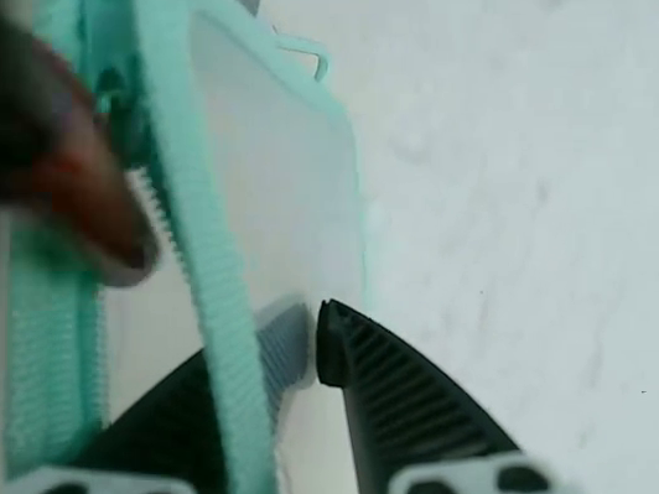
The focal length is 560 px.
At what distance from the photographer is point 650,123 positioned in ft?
0.935

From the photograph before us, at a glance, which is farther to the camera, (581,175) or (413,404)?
(581,175)

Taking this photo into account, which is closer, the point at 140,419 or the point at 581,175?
the point at 140,419

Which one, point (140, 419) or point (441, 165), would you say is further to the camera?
point (441, 165)

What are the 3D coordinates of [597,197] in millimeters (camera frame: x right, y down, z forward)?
(138, -26, 285)

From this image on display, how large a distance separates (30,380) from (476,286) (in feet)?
0.749

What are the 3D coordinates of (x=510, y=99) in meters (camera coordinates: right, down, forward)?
(0.092, -0.075, 0.281)

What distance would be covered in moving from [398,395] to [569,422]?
0.746 feet

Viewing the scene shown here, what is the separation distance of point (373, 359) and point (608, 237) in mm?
221

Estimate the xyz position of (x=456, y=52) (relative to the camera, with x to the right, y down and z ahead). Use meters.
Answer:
(0.064, -0.098, 0.279)

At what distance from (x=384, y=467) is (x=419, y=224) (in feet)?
0.669

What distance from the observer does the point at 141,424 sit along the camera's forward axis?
0.093 meters

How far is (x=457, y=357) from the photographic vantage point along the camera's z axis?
0.930 ft

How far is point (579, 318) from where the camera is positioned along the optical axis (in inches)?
11.27

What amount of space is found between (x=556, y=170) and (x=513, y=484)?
0.778ft

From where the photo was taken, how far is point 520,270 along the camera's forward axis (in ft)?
0.932

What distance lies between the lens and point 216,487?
8.4 cm

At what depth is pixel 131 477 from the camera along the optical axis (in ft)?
0.256

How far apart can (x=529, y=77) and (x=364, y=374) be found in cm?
22.5

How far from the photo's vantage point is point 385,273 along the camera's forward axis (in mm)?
281

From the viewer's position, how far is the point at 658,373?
0.290 metres
